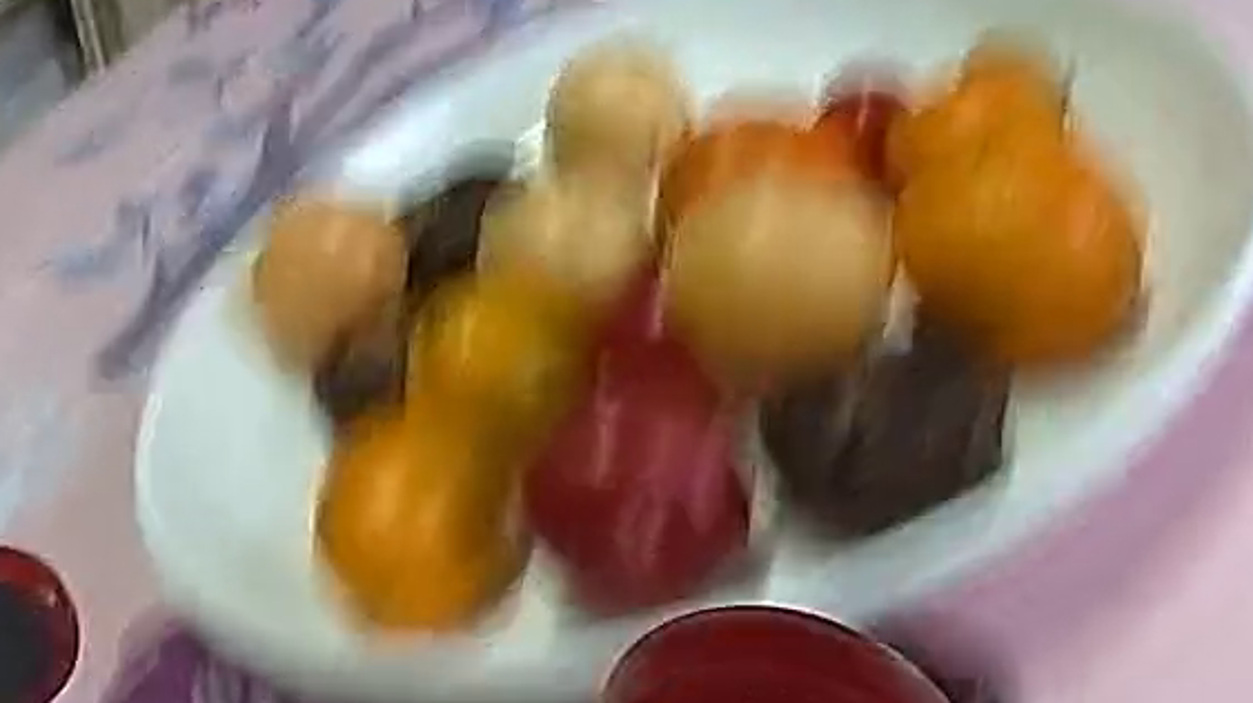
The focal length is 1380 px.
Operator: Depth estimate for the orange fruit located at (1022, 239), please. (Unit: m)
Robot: 0.239 metres
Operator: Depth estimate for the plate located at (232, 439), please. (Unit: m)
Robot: 0.303 metres
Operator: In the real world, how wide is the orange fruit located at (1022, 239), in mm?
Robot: 43 millimetres
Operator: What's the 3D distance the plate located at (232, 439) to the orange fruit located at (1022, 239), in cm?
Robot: 18.5 centimetres
